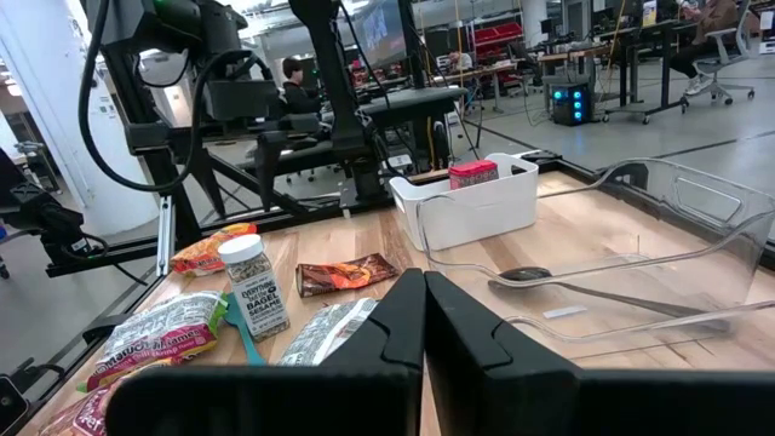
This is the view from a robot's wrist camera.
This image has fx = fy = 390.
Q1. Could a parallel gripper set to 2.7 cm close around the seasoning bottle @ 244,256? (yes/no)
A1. no

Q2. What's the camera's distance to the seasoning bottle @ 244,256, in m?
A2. approximately 0.398 m

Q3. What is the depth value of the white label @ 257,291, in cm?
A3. approximately 41.8 cm

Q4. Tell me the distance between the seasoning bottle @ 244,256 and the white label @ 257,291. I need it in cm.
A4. approximately 4.5 cm

